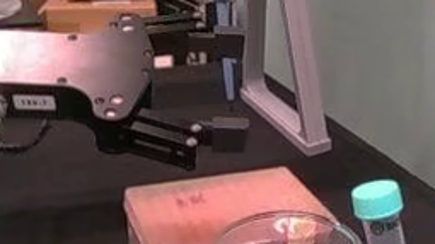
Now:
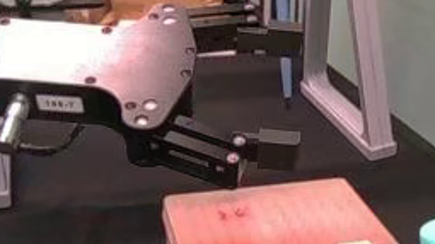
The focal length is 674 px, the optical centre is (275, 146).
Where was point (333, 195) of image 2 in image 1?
[277, 181]
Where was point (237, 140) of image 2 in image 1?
[194, 127]
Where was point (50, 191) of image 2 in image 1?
[11, 195]
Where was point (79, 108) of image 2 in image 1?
[51, 105]
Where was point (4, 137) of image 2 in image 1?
out of view
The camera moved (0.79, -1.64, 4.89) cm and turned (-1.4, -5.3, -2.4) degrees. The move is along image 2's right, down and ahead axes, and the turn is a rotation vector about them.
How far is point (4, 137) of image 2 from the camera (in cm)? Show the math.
Match in image 1: out of view, so can't triangulate
Depth by eye ≈ 28.5 cm
